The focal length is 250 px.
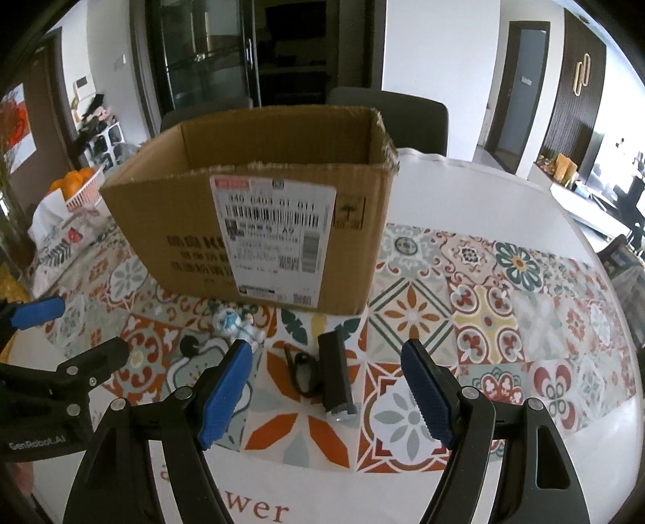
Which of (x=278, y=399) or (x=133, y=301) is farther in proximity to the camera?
(x=133, y=301)

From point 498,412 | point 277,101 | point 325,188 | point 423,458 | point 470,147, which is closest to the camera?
point 498,412

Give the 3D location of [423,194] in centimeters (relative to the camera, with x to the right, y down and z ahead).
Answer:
(16.3, -13.9, 37.8)

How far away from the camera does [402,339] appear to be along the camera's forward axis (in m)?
0.22

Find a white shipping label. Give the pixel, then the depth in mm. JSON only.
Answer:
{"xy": [274, 238], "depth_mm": 162}

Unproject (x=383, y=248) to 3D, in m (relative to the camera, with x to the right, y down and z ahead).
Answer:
(0.070, -0.035, 0.295)

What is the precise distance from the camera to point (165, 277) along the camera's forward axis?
0.23m

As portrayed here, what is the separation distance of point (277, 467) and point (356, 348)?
126 mm

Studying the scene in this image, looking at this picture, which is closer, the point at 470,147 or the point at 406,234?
the point at 406,234

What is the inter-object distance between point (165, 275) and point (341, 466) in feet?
0.80

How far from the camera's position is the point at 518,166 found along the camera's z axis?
195.3cm

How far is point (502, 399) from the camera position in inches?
6.80

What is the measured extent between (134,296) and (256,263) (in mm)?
204

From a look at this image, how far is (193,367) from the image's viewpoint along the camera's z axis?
19.9 cm

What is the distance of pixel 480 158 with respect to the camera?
2.40 metres

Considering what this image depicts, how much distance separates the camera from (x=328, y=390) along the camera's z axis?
16.7 centimetres

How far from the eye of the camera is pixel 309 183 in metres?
0.12

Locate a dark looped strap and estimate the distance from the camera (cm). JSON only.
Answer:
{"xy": [300, 369], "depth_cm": 20.1}

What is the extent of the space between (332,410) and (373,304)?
11.8 centimetres
